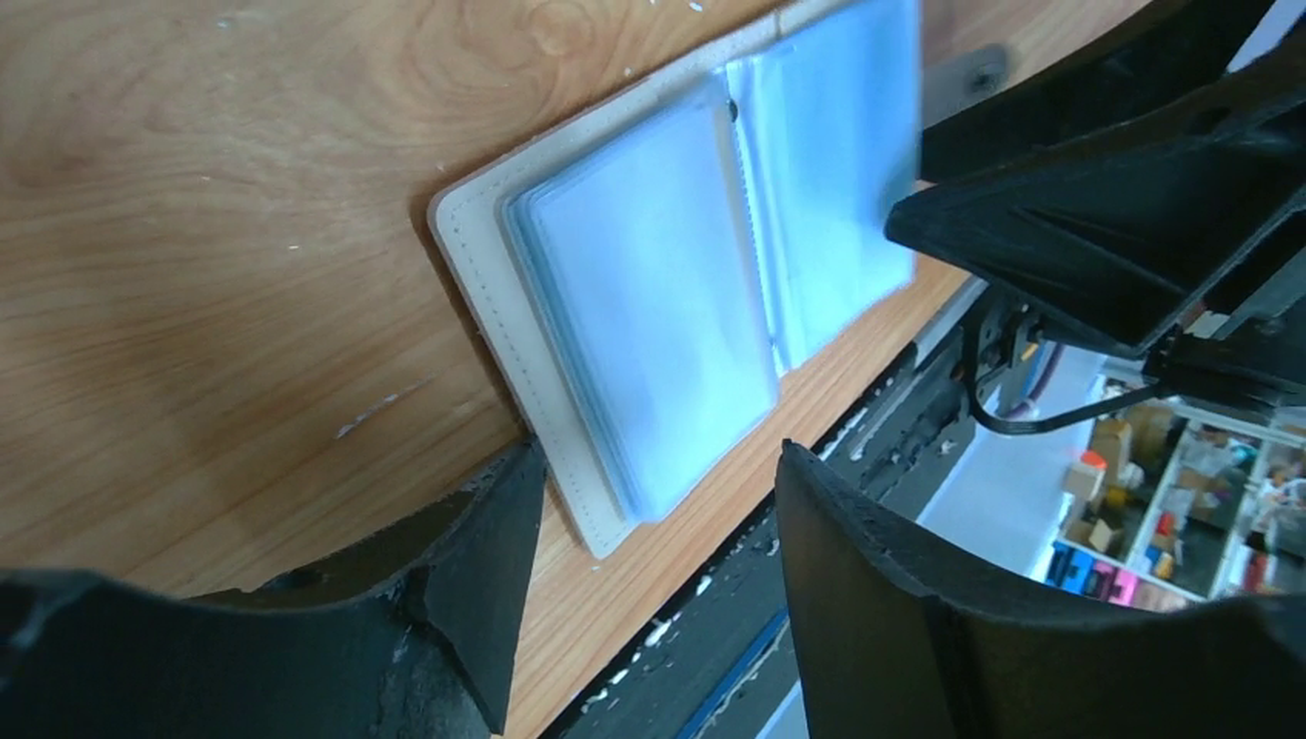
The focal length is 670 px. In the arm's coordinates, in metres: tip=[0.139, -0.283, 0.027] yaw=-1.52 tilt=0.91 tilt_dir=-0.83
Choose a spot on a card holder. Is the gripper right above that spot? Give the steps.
Card holder: pixel (704, 253)
Going straight down, the gripper lands at: (620, 435)
Offset right in the image ≈ 0.025 m
Offset up in the image ≈ 0.040 m
Image right, in the arm's axes = (cos(yaw), sin(yaw)) = (cos(-1.52), sin(-1.52)) = (0.051, -0.999)
Image up, in the arm's axes = (-sin(yaw), cos(yaw)) = (0.999, 0.051)
Move = offset right × image right + offset up × image up = 0.025 × (0.051, -0.999) + 0.040 × (0.999, 0.051) = (0.041, -0.023) m
New position = tip + move = (0.139, -0.283) + (0.041, -0.023) = (0.180, -0.306) m
Length of the move = √(0.041² + (-0.023)²) = 0.047 m
Lined up (within 0.02 m)? 0.047 ≥ 0.02, so no
